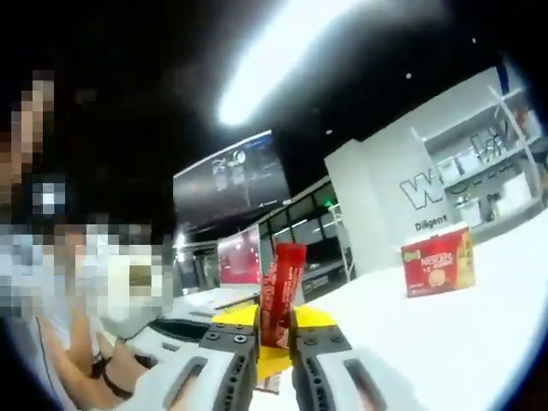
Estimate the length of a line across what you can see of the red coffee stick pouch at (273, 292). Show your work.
Physical size ≈ 2.0 cm
Opposite edges: (261, 290), (294, 297)
Apparent size = √((294 - 261)² + (297 - 290)²) = 34 px
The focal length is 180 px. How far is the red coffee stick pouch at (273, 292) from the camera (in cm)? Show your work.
Depth = focal length · physical size / apparent size = 180 · 2.0 / 34 = 10.6 cm
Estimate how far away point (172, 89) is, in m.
1.254
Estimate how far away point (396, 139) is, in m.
2.156
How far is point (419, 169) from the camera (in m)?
1.915
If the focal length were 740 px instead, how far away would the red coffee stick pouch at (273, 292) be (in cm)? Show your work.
Depth = focal length · physical size / apparent size = 740 · 2.0 / 34 = 43.5 cm
